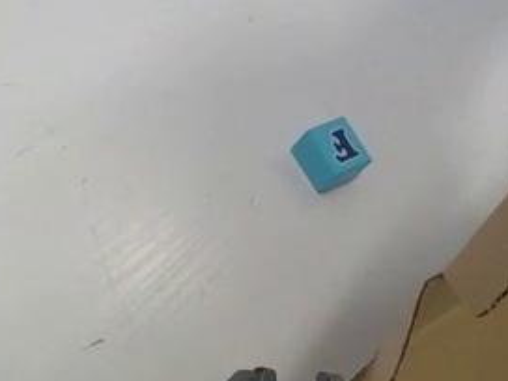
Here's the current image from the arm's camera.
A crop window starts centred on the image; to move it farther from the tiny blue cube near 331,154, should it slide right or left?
Left

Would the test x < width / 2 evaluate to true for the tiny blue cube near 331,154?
No

